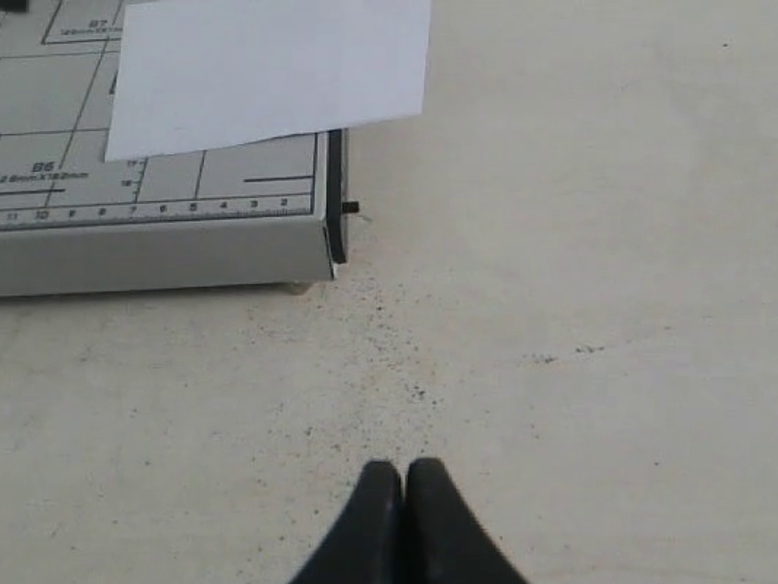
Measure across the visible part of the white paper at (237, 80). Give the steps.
Actual span ~ 12.1 cm
Edge pixels: (117, 80), (424, 80)
Apparent span = 424 - 117 = 307 px
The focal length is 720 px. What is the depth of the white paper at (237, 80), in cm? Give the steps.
Depth = focal length * actual span / apparent span = 720 * 12.1 / 307 = 28.4 cm
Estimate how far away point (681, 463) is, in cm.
21.6
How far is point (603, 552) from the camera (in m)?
0.202
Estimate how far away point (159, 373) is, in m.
0.245
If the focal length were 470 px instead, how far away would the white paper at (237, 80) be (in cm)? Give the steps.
Depth = focal length * actual span / apparent span = 470 * 12.1 / 307 = 18.5 cm
